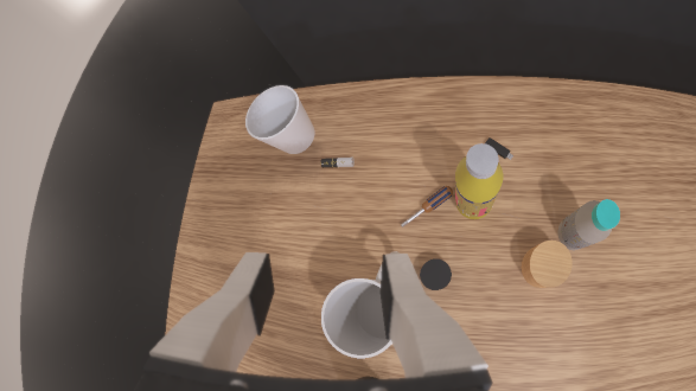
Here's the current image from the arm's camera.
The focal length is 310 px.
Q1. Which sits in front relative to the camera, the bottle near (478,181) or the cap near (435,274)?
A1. bottle

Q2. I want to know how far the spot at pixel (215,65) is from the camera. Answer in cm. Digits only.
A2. 173.1

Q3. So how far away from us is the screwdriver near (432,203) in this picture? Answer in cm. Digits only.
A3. 39.6

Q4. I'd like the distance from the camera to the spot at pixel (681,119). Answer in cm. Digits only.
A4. 29.7

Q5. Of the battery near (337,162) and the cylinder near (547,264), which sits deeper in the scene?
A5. battery

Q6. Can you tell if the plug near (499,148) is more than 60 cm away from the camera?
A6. Nope.

